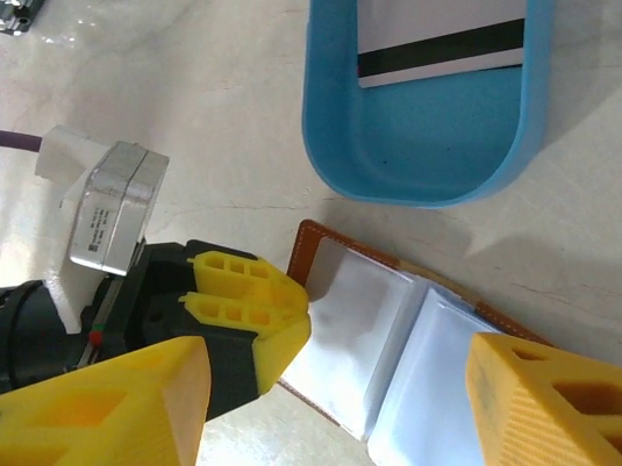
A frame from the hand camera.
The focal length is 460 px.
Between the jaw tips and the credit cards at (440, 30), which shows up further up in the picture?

the credit cards at (440, 30)

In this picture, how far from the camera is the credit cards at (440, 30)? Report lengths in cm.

21.7

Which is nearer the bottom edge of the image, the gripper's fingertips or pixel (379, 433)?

pixel (379, 433)

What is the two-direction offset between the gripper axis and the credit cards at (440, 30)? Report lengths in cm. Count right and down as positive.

+5.0, -4.4

